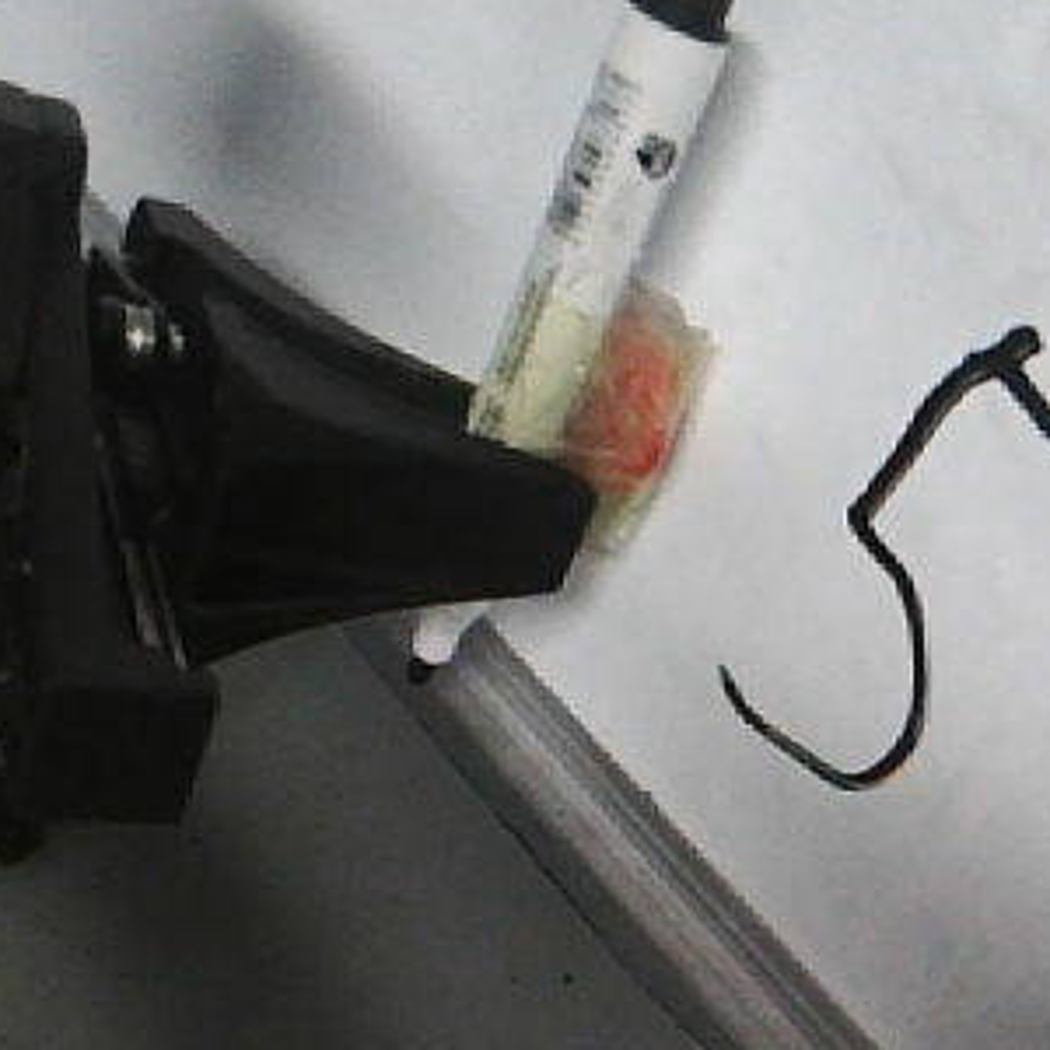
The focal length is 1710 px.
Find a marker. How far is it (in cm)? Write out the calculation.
Position in the image: (656, 68)
Endpoints: (556, 185), (654, 223)
Apparent size = sqrt((654 - 556)^2 + (223 - 185)^2) = 105 px
Real size ≈ 1.6 cm
Distance = focal length * real size / apparent size = 1710 * 1.6 / 105 = 26.1 cm
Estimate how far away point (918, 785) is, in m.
0.27
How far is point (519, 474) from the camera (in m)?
0.27
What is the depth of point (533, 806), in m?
0.32
